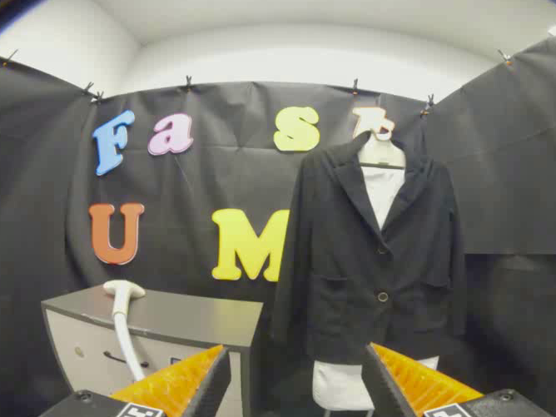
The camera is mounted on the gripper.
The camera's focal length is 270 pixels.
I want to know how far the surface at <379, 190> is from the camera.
About 0.636 m
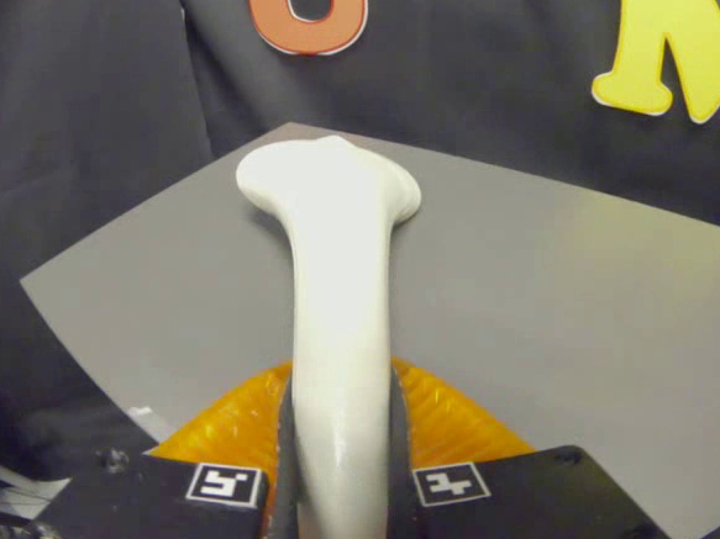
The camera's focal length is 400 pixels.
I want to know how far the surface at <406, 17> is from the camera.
About 0.461 m
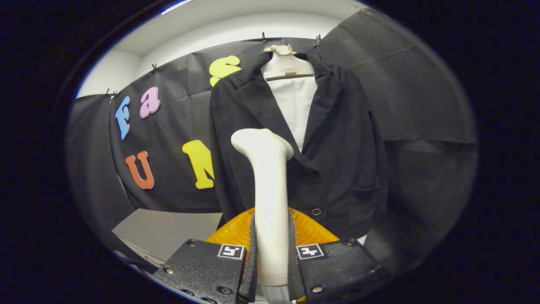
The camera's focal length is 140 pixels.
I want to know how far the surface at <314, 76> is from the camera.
About 0.285 m
